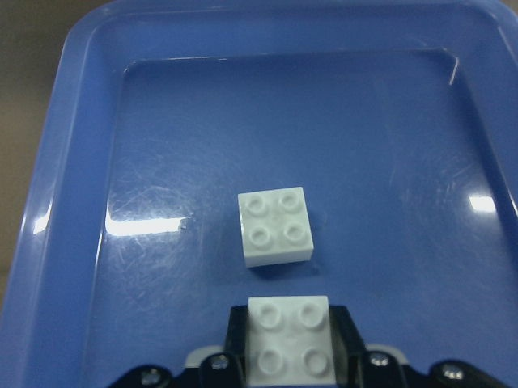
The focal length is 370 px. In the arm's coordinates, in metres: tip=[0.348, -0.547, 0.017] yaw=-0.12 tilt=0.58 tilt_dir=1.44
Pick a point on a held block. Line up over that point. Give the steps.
Held block: pixel (290, 340)
Where the gripper would land: (289, 331)
Error right in the picture ≈ 0.000 m
Error up in the picture ≈ -0.005 m
Picture right, in the arm's axes = (cos(yaw), sin(yaw)) = (cos(-0.12), sin(-0.12)) = (0.993, -0.120)
Picture up, in the arm's axes = (-sin(yaw), cos(yaw)) = (0.120, 0.993)
Move = error right * picture right + error up * picture up = 0.000 * (0.993, -0.120) + (-0.005) * (0.120, 0.993) = (-0.001, -0.005) m
Target = tip + move = (0.348, -0.547) + (-0.001, -0.005) = (0.347, -0.552) m
Length of the move = sqrt((-0.001)^2 + (-0.005)^2) = 0.005 m
Lined up to begin with (within 0.02 m)? 0.005 < 0.02, so yes
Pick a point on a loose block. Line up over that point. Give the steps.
Loose block: pixel (275, 227)
Where the gripper would land: (289, 331)
Error right in the picture ≈ -0.005 m
Error up in the picture ≈ 0.044 m
Picture right, in the arm's axes = (cos(yaw), sin(yaw)) = (cos(-0.12), sin(-0.12)) = (0.993, -0.120)
Picture up, in the arm's axes = (-sin(yaw), cos(yaw)) = (0.120, 0.993)
Move = error right * picture right + error up * picture up = -0.005 * (0.993, -0.120) + 0.044 * (0.120, 0.993) = (0.000, 0.044) m
Target = tip + move = (0.348, -0.547) + (0.000, 0.044) = (0.348, -0.503) m
Length of the move = sqrt(0.000^2 + 0.044^2) = 0.044 m
Lined up to begin with (within 0.02 m)? 0.044 >= 0.02, so no
